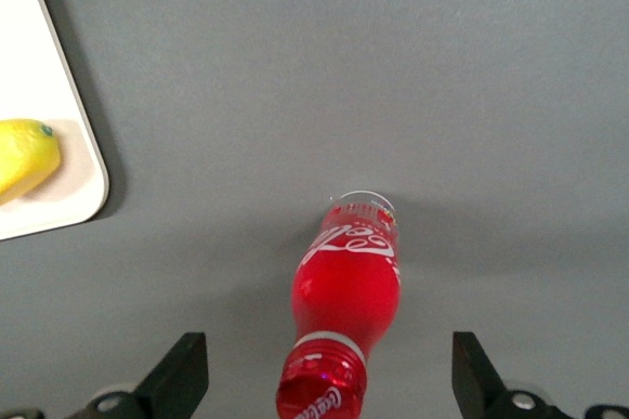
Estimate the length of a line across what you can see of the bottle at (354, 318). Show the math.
Actual size: about 4.0 cm
Endpoints: (292, 308), (389, 324)
Apparent size = sqrt((389 - 292)^2 + (324 - 308)^2) = 98 px
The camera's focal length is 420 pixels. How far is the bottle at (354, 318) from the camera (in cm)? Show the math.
Distance = focal length * actual size / apparent size = 420 * 4.0 / 98 = 17.1 cm
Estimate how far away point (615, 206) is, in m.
0.288
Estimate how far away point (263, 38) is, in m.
0.276
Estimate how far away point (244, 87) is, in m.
0.284
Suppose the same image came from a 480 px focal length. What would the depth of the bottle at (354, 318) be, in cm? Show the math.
Distance = focal length * actual size / apparent size = 480 * 4.0 / 98 = 19.6 cm
